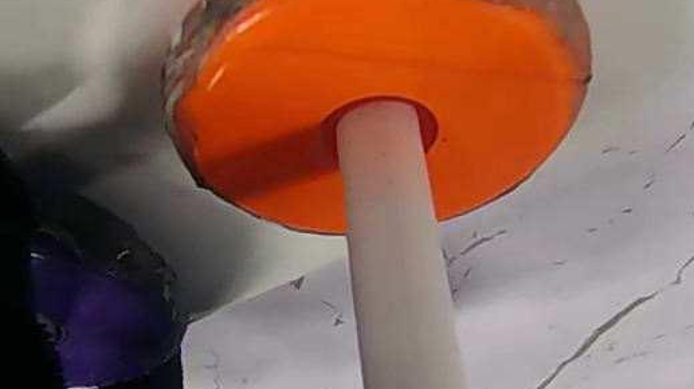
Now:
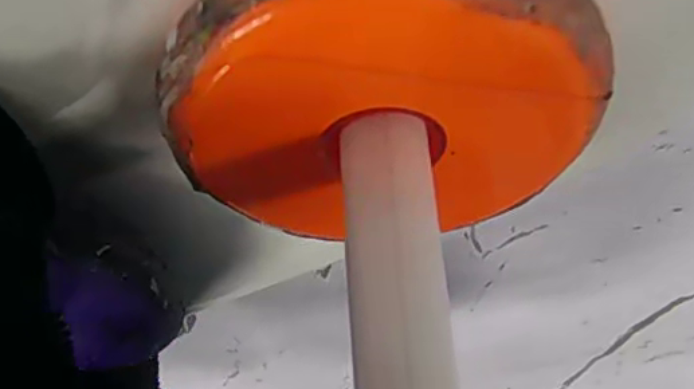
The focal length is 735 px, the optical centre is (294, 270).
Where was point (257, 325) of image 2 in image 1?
[239, 337]
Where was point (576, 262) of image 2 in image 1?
[538, 265]
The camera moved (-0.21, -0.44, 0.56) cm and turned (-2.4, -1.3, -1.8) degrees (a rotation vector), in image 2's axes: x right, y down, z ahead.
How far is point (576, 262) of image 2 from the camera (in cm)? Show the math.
In image 1: (538, 265)
Lens distortion: small
Without the rotation = (538, 265) rotated by (2.4, 1.3, 1.8) degrees = (557, 242)
Parallax in y = 242 − 262 = -20 px
Pixels from centre = 242 − 270 = -28 px
Depth = (focal length × move down − pixels from centre × move ahead) ÷ parallax = (735 × (-0.44) − (-28) × 0.56) ÷ (-20) = (-323.4 − (-15.68)) ÷ (-20) = -307.72 ÷ (-20) = 15.4 cm
